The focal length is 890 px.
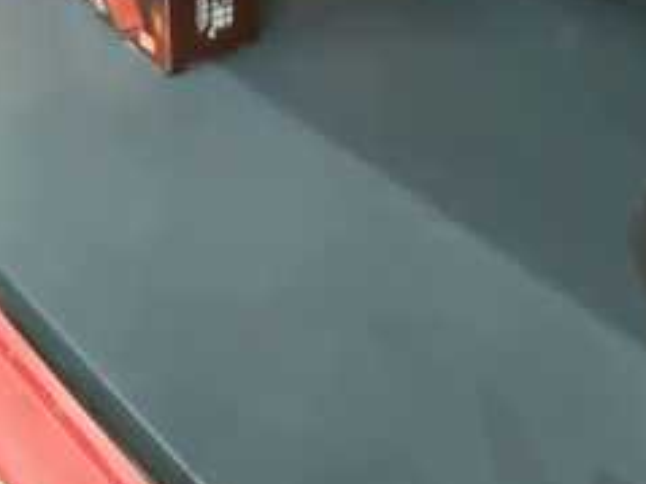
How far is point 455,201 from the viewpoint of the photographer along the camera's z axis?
1.016 ft

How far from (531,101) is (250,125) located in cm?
11.0

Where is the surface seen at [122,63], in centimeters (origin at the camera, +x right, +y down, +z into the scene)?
(-8.3, -7.4, 35.8)

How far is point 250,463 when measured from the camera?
0.238 m

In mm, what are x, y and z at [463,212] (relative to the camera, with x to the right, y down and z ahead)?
(47, -10, 305)

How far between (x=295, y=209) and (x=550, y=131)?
10.5 centimetres

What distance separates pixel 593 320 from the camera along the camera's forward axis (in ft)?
0.907

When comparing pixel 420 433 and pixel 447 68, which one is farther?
pixel 447 68

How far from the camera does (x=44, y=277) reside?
10.92 inches

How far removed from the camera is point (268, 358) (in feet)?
0.857

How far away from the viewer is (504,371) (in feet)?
0.858

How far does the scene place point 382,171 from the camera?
1.045 ft

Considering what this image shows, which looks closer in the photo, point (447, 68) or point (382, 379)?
point (382, 379)

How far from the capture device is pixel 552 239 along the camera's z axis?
299mm

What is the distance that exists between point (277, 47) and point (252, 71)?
0.019 m

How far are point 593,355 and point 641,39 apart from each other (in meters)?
0.175

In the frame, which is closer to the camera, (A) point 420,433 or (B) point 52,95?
(A) point 420,433

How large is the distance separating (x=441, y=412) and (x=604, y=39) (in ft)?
0.674

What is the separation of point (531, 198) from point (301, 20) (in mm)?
137

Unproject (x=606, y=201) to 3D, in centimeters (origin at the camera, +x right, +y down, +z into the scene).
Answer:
(9.6, -1.4, 31.3)

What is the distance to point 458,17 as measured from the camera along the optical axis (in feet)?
1.287
